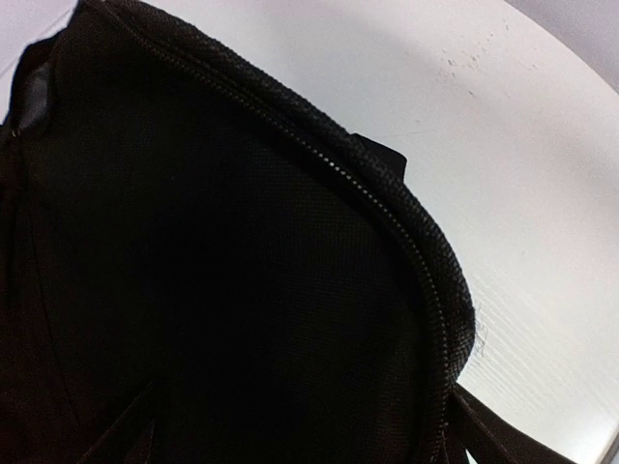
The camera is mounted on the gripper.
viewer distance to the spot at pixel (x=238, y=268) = 5.3 in.
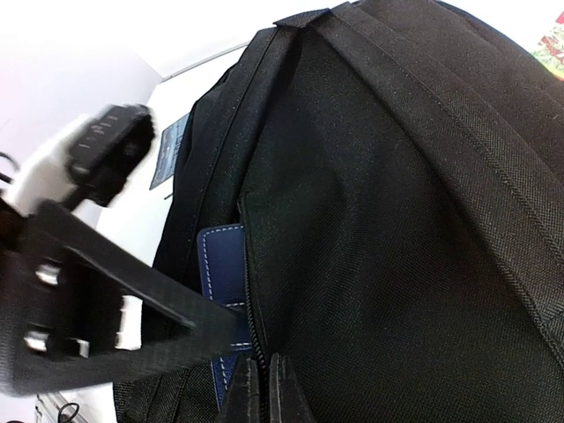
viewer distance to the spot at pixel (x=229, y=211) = 6.7 in.
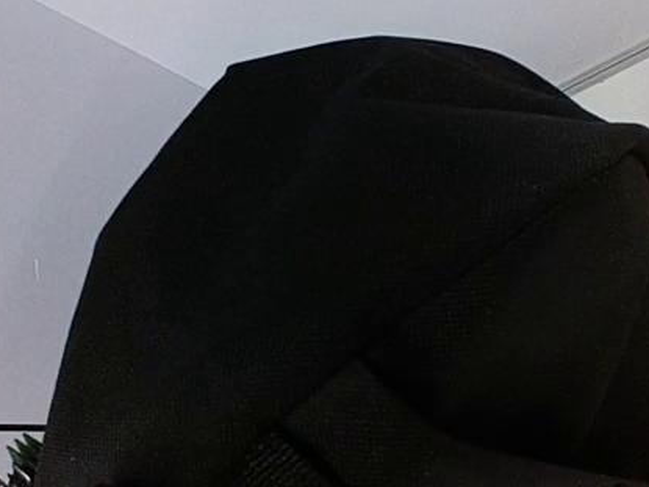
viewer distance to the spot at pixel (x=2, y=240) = 25.5 in.
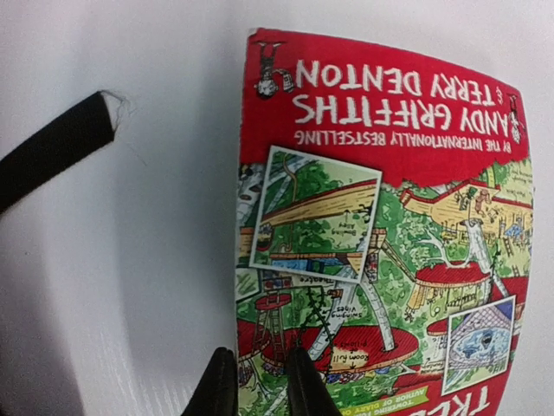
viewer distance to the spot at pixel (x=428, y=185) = 3.7 in.
